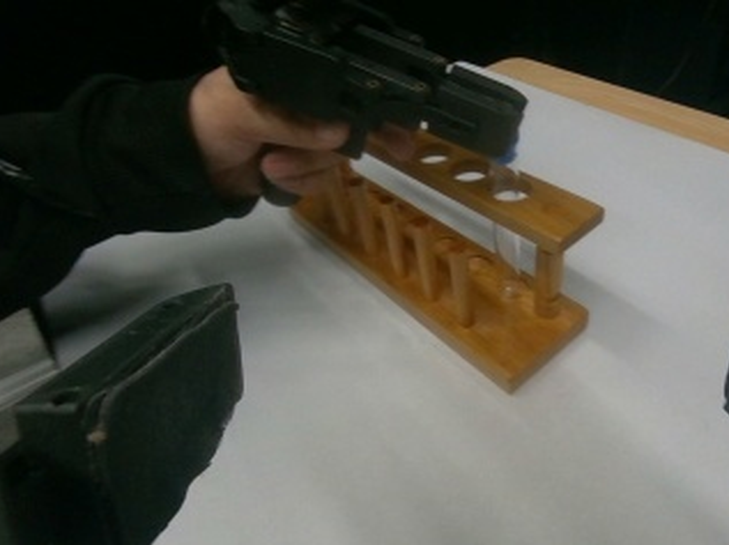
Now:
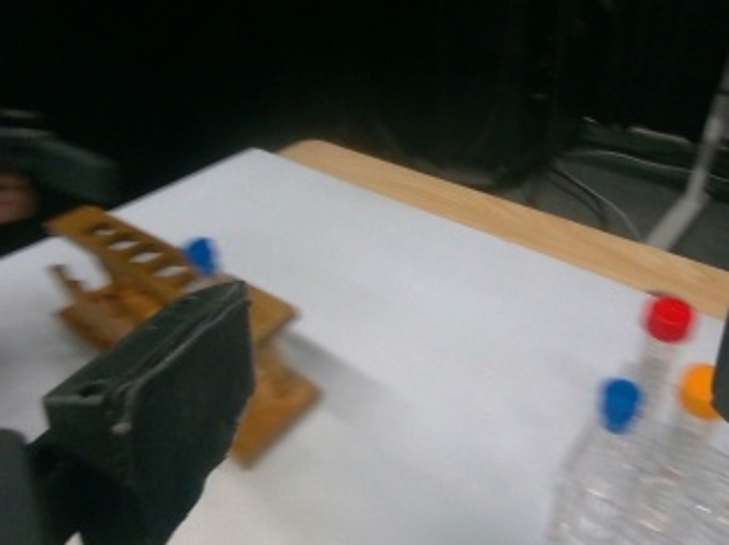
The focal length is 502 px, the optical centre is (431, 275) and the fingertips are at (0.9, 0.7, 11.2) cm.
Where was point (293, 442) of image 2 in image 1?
[559, 369]
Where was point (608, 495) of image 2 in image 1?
out of view
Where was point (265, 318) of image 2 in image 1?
[572, 219]
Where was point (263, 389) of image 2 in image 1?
[526, 305]
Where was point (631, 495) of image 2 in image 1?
out of view
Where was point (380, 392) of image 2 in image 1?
[651, 326]
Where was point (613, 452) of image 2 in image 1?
out of view
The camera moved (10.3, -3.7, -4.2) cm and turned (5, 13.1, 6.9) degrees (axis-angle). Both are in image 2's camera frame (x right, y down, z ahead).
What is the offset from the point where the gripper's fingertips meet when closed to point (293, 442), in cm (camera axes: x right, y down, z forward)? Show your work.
In image 1: (559, 369)
Lens distortion: small
With the camera's turn undone = (559, 369) rotated by (-5, -13.1, -6.9) degrees = (456, 402)
Shift in x = 456 − 293 = 163 px
Pixels from centre = 456 − 431 = 25 px
Depth = (focal length × move right − pixels from centre × move ahead) / shift = (502 × 10.3 − 25 × (-4.2)) / 163 = (5170.6 − (-105)) / 163 = 5275.6 / 163 = 32.4 cm
Right of the camera ≈ -9.0 cm
Down from the camera ≈ 10.9 cm
Offset = (right, down, depth) − fingertips = (-9.0, 10.9, 32.4) − (0.9, 0.7, 11.2) = (-9.9, 10.2, 21.2) cm
Between the fingers? no
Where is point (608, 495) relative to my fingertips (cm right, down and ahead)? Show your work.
In image 1: out of view, so can't triangulate
Depth by eye ≈ 23.0 cm
Right of the camera ≈ 8.2 cm
Down from the camera ≈ 10.2 cm
Offset = (right, down, depth) − fingertips = (8.2, 10.2, 23.0) − (0.9, 0.7, 11.2) = (7.3, 9.5, 11.8) cm
Between the fingers? no
